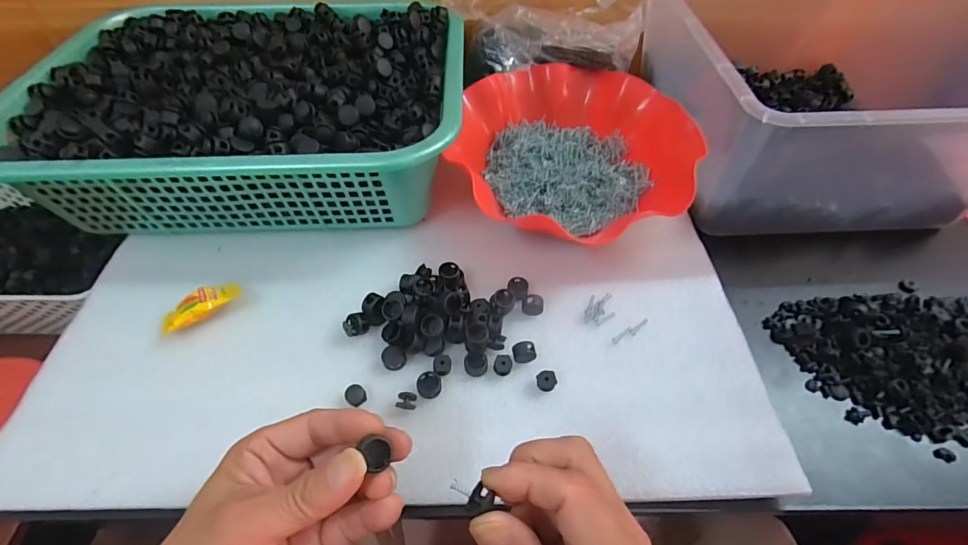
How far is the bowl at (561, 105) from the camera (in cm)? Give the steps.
Opposite edges: (440, 154), (706, 154)
Real size ≈ 25.3 cm
Size in the image = 706 − 440 = 266 px
Focal length ≈ 440 px
Distance from the camera = focal length × real size ÷ size in the image = 440 × 25.3 ÷ 266 = 41.8 cm
